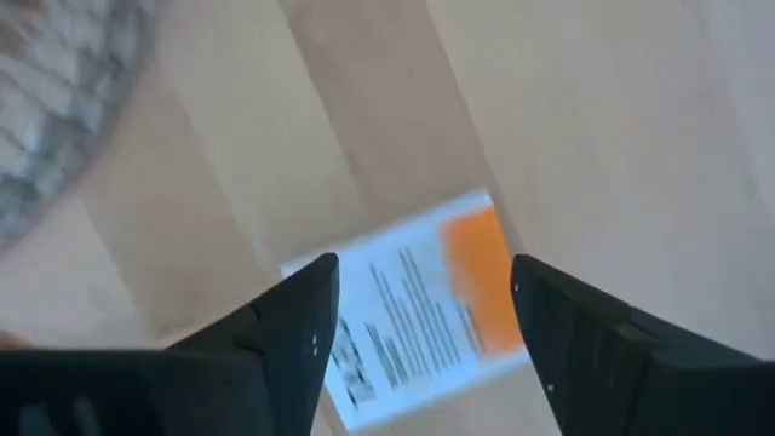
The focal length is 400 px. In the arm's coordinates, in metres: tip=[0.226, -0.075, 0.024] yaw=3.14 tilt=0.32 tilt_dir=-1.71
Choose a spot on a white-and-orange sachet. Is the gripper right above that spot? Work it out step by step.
White-and-orange sachet: at (417, 302)
Spot straight below the gripper: (411, 264)
Gap right in the image ~ 0.002 m
Gap up in the image ~ -0.014 m
Image right, in the arm's axes = (cos(yaw), sin(yaw)) = (cos(3.14), sin(3.14)) = (-1.000, 0.002)
Image up, in the arm's axes = (-sin(yaw), cos(yaw)) = (-0.002, -1.000)
Move = gap right * image right + gap up * image up = 0.002 * (-1.000, 0.002) + (-0.014) * (-0.002, -1.000) = (-0.002, 0.014) m
Goal = tip + move = (0.226, -0.075) + (-0.002, 0.014) = (0.224, -0.061) m
Distance to move = sqrt((-0.002)**2 + 0.014**2) = 0.014 m
Lined up (within 0.02 m)? 0.014 < 0.02, so yes
